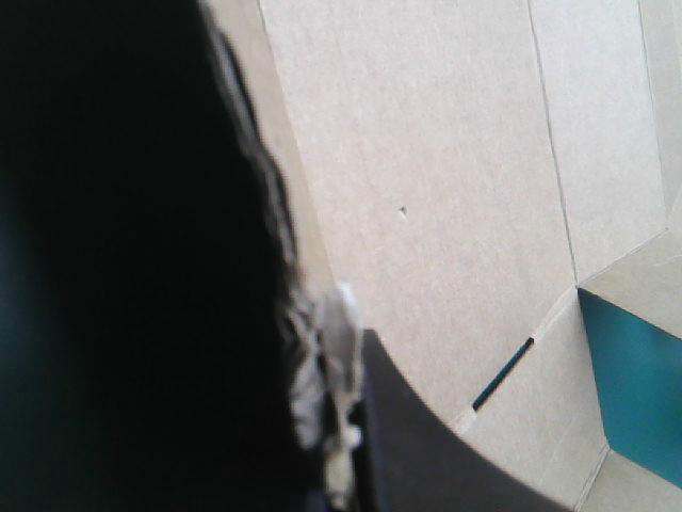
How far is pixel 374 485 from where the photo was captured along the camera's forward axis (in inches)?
2.47

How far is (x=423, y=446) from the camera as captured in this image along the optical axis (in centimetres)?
7.2

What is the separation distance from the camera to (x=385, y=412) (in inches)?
3.22

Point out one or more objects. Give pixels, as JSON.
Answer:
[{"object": "box", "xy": [448, 192]}]

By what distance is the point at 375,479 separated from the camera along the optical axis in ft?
0.210

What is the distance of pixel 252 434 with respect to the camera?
0.077m

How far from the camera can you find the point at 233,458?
71 mm

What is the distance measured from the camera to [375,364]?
0.319 ft
